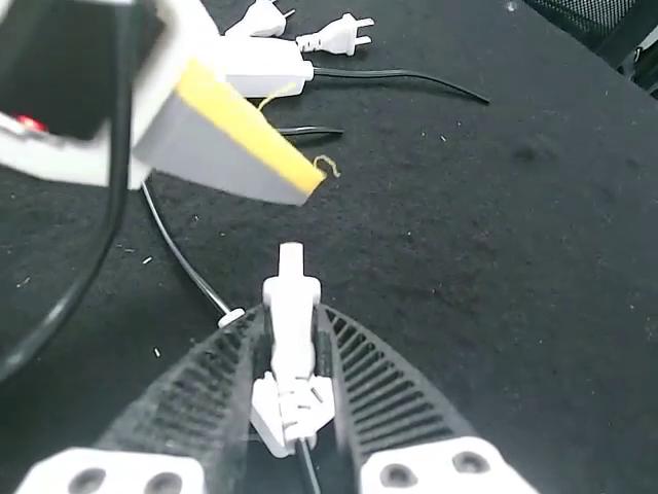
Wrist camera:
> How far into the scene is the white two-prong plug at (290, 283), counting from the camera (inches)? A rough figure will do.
5
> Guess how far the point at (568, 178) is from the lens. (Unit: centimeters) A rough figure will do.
28
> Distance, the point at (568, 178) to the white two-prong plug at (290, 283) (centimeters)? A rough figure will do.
23
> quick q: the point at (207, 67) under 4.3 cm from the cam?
No
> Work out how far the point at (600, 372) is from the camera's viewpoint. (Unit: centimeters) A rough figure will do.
22
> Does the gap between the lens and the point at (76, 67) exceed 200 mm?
No
